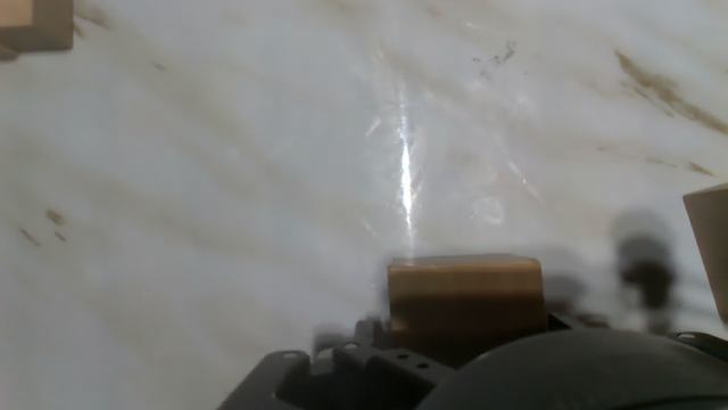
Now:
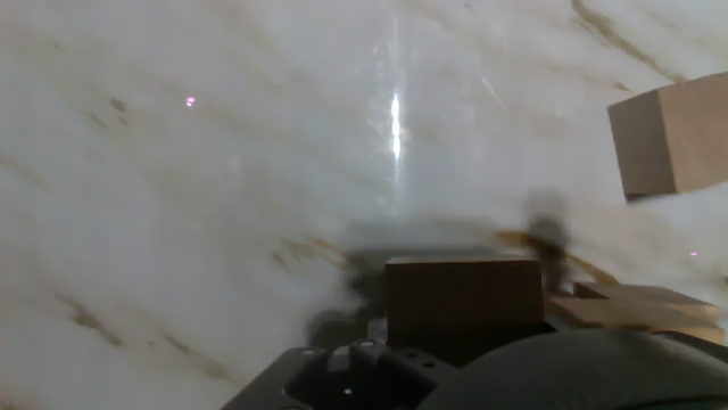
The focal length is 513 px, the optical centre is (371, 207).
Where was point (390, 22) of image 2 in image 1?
[387, 99]
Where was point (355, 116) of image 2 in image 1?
[347, 219]
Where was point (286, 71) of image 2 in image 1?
[258, 166]
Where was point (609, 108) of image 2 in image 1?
[684, 199]
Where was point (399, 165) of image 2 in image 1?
hidden
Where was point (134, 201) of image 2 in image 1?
[72, 337]
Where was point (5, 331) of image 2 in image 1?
out of view
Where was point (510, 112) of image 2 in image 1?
[549, 205]
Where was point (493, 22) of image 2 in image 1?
[518, 93]
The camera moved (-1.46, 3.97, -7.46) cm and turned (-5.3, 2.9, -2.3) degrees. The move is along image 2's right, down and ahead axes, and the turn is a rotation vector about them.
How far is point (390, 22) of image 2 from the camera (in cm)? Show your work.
In image 1: (387, 99)
Lens distortion: small
With the camera's turn undone = (387, 99) rotated by (5.3, -2.9, 2.3) degrees = (366, 49)
Shift in y = 49 − 22 = 27 px
Pixels from centre = 49 − 207 = -158 px
Depth = (focal length × move down − pixels from centre × move ahead) / shift = (513 × 3.97 − (-158) × (-7.46)) / 27 = (2036.61 − 1178.68) / 27 = 857.93 / 27 = 31.8 cm
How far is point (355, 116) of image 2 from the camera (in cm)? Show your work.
In image 1: (347, 219)
Lens distortion: small
With the camera's turn undone = (347, 219) rotated by (5.3, -2.9, 2.3) degrees = (321, 170)
Shift in y = 170 − 116 = 54 px
Pixels from centre = 170 − 207 = -37 px
Depth = (focal length × move down − pixels from centre × move ahead) / shift = (513 × 3.97 − (-37) × (-7.46)) / 54 = (2036.61 − 276.02) / 54 = 1760.59 / 54 = 32.6 cm
